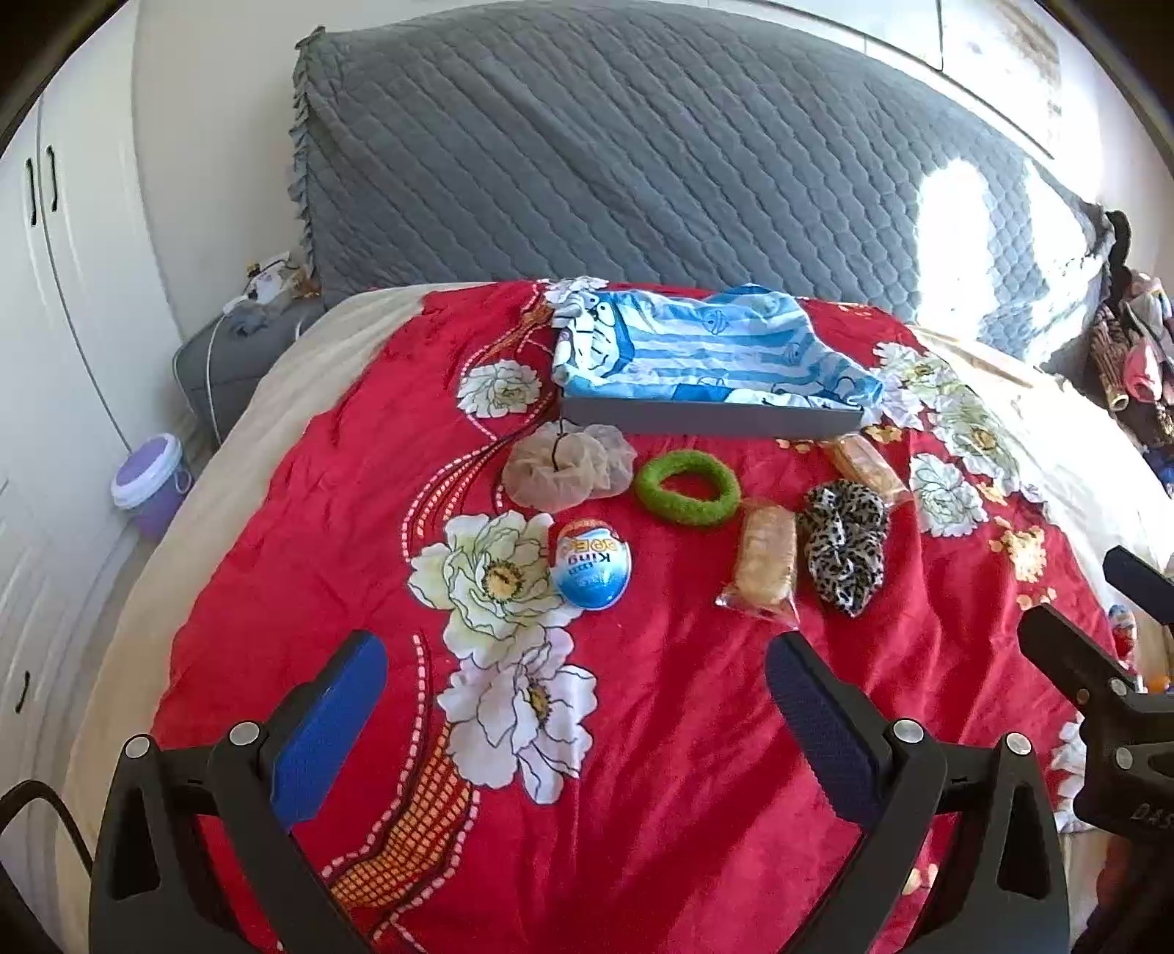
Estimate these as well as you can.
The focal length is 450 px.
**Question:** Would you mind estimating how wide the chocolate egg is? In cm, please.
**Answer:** 5.2 centimetres

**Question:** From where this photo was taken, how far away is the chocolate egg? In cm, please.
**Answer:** 28.0 centimetres or so.

